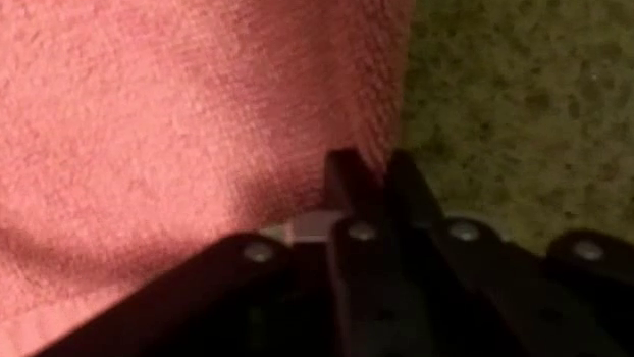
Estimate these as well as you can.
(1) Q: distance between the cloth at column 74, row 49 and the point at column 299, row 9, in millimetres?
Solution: Roughly 54 mm.
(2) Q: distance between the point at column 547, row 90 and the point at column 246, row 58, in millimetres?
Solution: Roughly 75 mm.
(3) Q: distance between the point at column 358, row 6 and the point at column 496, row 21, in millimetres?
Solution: Roughly 40 mm.
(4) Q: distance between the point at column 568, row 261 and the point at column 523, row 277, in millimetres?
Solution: Roughly 15 mm.
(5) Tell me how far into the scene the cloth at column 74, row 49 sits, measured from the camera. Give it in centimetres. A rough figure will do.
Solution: That's 17 cm.
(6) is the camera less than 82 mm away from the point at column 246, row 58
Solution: no
